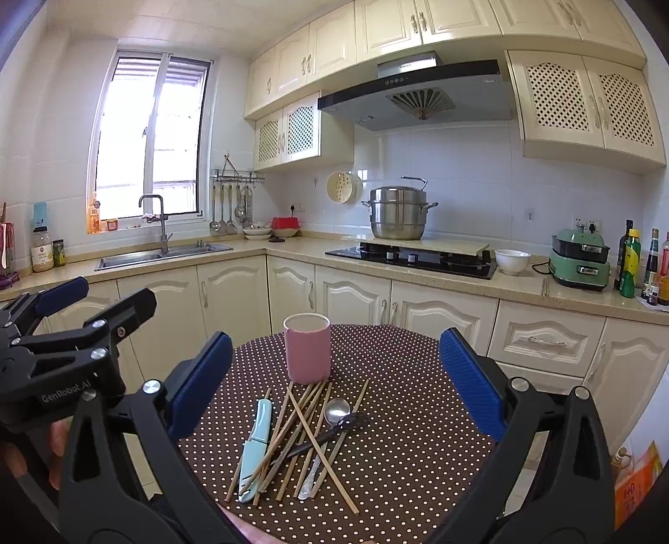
(1) Estimate how far point (415, 456) lies from point (284, 214) in the physical scene. [centimetres] Leave out the unit.
Solution: 185.1
(2) In this picture, how far from the camera is point (225, 236)? [centimetres] Leave out the unit.
Solution: 159.0
(3) camera to point (315, 126) distance pls
[centimetres] Leave out the unit.
Solution: 127.0
(4) Which has the lower depth value, point (502, 396) or point (438, 368)?
Solution: point (502, 396)
(5) Find the distance between point (377, 213) and the camera. [centimetres] Leave out the unit.
Solution: 101.7
(6) Using depth, how far is point (225, 236) from point (377, 213)? [centimetres] Leave out the unit.
Solution: 105.7
(7) Work out which of point (284, 214) and point (415, 456) is closer to the camera.
Solution: point (415, 456)
(8) Could you tell me how far apart point (315, 126) and point (502, 396) really are? [centimetres] Leave out the unit.
Solution: 143.9
